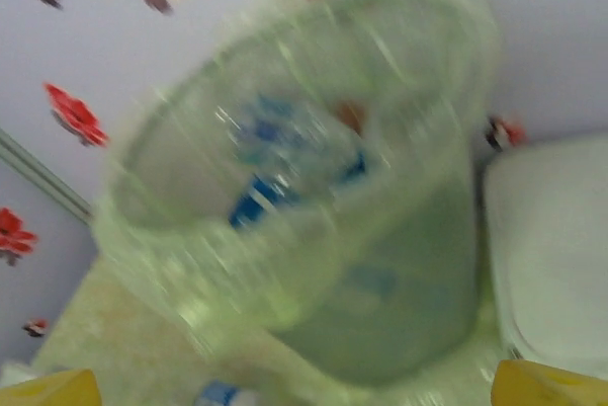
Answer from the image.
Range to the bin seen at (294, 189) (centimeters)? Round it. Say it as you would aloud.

Thirty-one centimetres

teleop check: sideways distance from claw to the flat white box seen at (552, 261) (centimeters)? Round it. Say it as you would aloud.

Right twenty-one centimetres

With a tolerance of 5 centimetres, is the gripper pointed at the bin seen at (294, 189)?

Yes

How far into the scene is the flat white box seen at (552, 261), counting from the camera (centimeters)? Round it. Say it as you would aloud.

Thirty-one centimetres

